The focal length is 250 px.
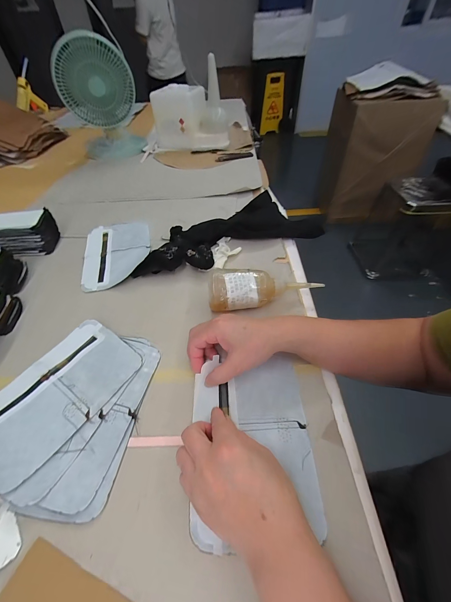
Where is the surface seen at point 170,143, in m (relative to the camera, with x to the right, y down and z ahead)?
(-0.185, -0.528, 0.858)

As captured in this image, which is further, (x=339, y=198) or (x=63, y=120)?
(x=339, y=198)

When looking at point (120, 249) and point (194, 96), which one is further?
point (194, 96)

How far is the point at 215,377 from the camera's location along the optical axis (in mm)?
314

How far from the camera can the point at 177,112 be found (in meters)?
0.787

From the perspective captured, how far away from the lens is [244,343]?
0.989 ft

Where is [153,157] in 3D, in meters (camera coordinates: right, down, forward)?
(-0.232, -0.462, 0.819)

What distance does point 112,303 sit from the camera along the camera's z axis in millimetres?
437

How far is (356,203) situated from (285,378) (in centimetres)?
190.1

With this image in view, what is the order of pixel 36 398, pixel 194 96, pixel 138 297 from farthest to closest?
1. pixel 194 96
2. pixel 138 297
3. pixel 36 398

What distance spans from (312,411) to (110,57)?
3.006ft

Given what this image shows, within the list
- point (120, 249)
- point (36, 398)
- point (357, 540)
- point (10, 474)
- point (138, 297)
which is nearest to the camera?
point (357, 540)

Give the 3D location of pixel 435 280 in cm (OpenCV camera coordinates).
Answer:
(122.7, -12.0, 148.9)

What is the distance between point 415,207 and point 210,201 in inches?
44.38

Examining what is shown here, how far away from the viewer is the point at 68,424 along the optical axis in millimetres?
299

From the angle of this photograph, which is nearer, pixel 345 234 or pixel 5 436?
pixel 5 436

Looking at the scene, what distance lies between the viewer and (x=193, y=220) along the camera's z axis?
0.591 metres

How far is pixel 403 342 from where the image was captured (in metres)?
0.316

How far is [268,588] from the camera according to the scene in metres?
0.176

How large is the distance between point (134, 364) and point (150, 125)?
1150 millimetres

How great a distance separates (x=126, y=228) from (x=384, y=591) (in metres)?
0.637

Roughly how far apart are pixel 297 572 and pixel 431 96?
1808 millimetres

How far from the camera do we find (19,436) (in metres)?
0.289
